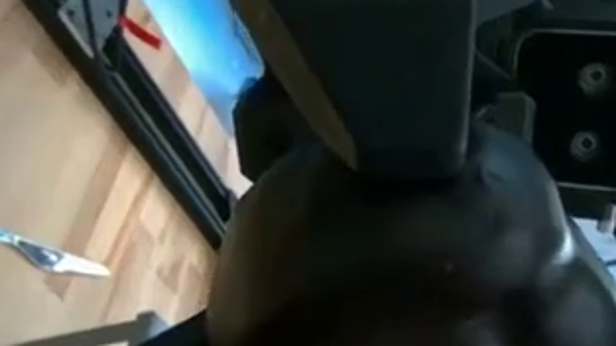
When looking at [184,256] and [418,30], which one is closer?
[418,30]

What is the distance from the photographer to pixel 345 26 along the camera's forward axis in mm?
91

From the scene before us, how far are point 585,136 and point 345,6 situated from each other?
10.2 cm

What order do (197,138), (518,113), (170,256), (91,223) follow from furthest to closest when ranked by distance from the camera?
1. (197,138)
2. (170,256)
3. (91,223)
4. (518,113)

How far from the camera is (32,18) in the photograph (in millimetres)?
589

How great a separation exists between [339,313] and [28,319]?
0.465m

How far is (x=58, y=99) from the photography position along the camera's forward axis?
1.937 ft

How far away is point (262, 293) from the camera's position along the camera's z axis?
84mm

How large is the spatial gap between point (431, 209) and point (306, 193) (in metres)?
0.017

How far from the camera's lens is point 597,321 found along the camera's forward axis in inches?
3.20

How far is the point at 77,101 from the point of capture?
616 millimetres

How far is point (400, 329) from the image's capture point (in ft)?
0.255

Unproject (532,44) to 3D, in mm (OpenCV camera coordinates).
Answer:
(59, -34, 167)

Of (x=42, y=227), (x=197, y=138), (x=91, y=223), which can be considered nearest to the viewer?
(x=42, y=227)

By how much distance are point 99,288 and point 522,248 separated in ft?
1.767

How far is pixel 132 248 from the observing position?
0.626 meters

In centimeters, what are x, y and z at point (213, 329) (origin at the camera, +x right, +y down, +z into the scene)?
(-1.3, 2.2, 9.2)

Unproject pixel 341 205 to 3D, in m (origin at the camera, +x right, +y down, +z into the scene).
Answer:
(0.004, 0.004, 0.083)

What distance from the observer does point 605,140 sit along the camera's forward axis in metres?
0.165

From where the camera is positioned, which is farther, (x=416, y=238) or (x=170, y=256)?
(x=170, y=256)

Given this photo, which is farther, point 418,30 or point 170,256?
point 170,256
